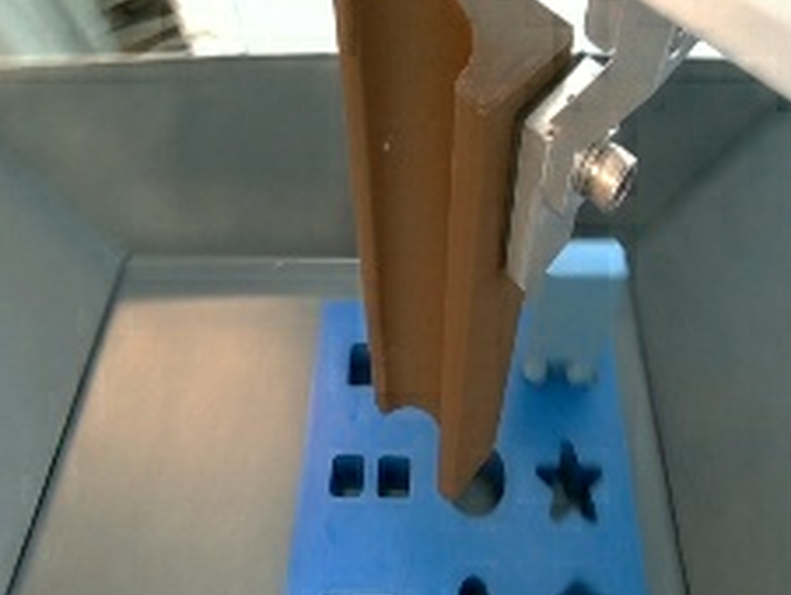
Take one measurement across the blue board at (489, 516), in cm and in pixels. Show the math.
Real size ≈ 22.4 cm
Edges: (299, 516), (635, 516)
Size in pixels = 635 - 299 = 336 px
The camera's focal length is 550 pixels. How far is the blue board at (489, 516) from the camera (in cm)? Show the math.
Distance = focal length * real size / size in pixels = 550 * 22.4 / 336 = 36.7 cm
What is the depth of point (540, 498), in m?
0.368
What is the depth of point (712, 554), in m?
0.375
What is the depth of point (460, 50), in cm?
12.1
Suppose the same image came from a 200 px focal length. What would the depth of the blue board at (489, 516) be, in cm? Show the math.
Distance = focal length * real size / size in pixels = 200 * 22.4 / 336 = 13.3 cm
